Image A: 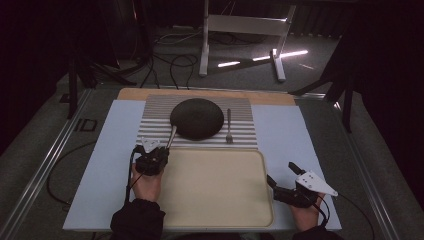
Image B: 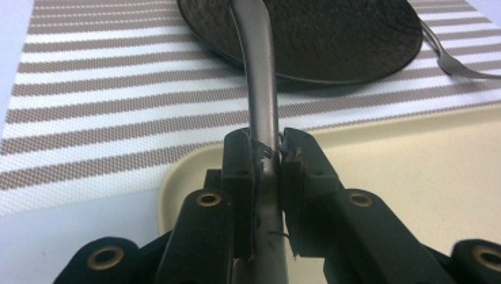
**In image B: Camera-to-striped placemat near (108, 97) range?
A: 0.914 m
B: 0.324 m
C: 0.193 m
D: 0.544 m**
C

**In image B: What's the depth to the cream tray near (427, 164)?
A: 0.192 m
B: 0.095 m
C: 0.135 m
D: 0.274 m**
A

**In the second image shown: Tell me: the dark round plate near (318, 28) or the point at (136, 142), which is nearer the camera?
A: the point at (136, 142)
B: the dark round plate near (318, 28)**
A

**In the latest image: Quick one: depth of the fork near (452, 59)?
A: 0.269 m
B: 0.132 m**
A

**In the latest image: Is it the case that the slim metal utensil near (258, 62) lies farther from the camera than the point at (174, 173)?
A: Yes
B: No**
B

